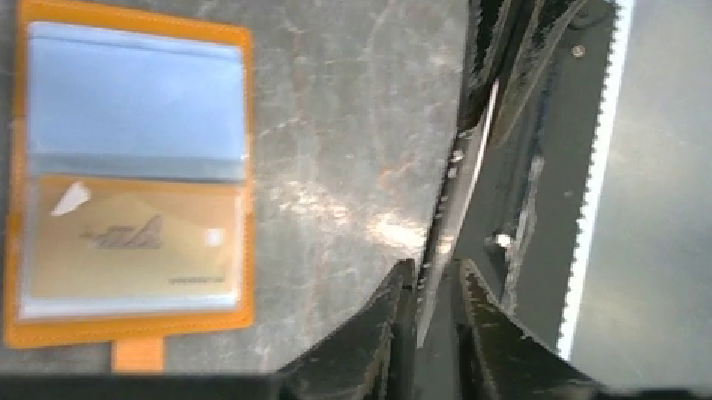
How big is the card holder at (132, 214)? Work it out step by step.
Actual span ~ 15.7 cm
Edges: (128, 11), (128, 337)
Apparent span = 337 - 11 = 326 px
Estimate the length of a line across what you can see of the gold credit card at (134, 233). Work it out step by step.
Actual span ~ 5.4 cm
Edges: (131, 298), (137, 181)
Apparent span = sqrt((137 - 131)**2 + (298 - 181)**2) = 117 px
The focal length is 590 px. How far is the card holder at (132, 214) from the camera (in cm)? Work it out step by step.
Distance from the camera = focal length * actual span / apparent span = 590 * 15.7 / 326 = 28.4 cm
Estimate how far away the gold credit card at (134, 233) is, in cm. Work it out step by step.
Distance from the camera = focal length * actual span / apparent span = 590 * 5.4 / 117 = 27.2 cm
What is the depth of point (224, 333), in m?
0.297
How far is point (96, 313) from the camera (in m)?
0.260
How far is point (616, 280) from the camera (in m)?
0.444
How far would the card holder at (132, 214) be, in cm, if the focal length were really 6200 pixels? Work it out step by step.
Distance from the camera = focal length * actual span / apparent span = 6200 * 15.7 / 326 = 298.6 cm
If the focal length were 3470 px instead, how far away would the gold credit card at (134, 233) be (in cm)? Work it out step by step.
Distance from the camera = focal length * actual span / apparent span = 3470 * 5.4 / 117 = 160.2 cm
